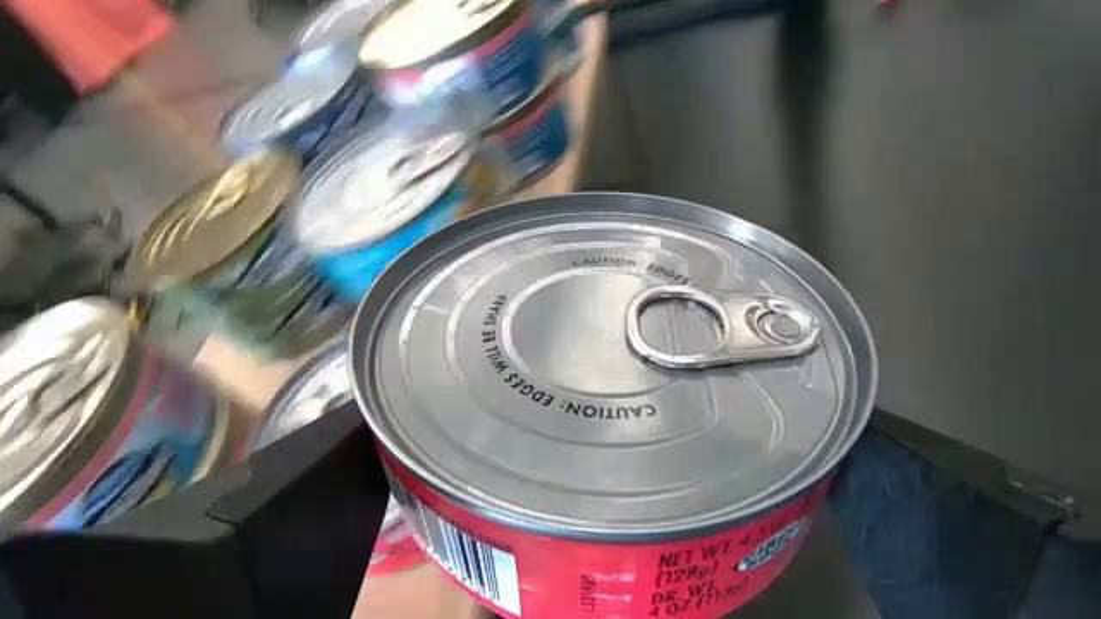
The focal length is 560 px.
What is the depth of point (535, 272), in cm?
10.7
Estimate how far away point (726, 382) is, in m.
0.09
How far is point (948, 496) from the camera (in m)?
0.07
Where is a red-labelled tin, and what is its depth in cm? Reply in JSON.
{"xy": [613, 404], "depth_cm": 8.4}
